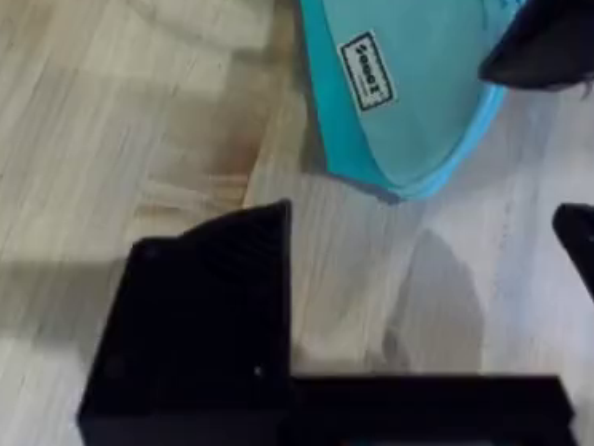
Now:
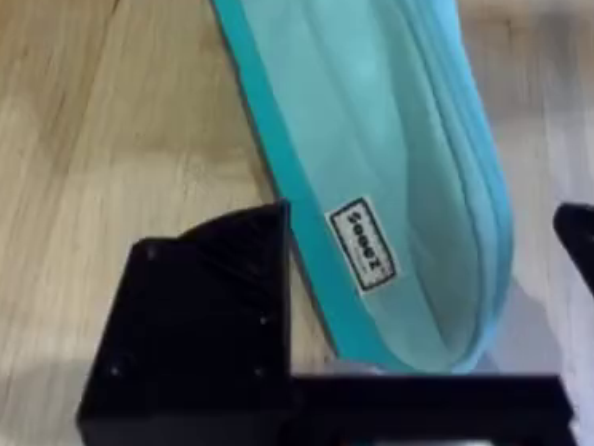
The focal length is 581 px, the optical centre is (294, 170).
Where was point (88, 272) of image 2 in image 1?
[135, 40]
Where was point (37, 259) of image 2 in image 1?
[94, 20]
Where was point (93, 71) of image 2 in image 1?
out of view
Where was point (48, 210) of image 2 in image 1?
out of view
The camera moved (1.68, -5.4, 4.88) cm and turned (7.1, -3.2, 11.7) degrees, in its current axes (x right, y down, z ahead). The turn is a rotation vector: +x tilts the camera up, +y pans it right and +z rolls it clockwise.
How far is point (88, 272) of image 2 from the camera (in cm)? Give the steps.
Match in image 1: (135, 40)
Lens distortion: small
Without the rotation = (135, 40) rotated by (-7.1, 3.2, -11.7) degrees = (156, 145)
Shift in y = 145 - 272 = -127 px
Pixels from centre = 145 - 170 = -25 px
Depth = (focal length · move down - pixels from centre · move ahead) / shift = (581 · (-5.4) - (-25) · 4.88) / (-127) = (-3137.4 - (-122)) / (-127) = -3015.4 / (-127) = 23.7 cm
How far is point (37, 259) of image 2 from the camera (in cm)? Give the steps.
Match in image 1: (94, 20)
Lens distortion: small
Without the rotation = (94, 20) rotated by (-7.1, 3.2, -11.7) degrees = (115, 135)
Shift in y = 135 - 259 = -124 px
Pixels from centre = 135 - 170 = -35 px
Depth = (focal length · move down - pixels from centre · move ahead) / shift = (581 · (-5.4) - (-35) · 4.88) / (-124) = (-3137.4 - (-170.8)) / (-124) = -2966.6 / (-124) = 23.9 cm
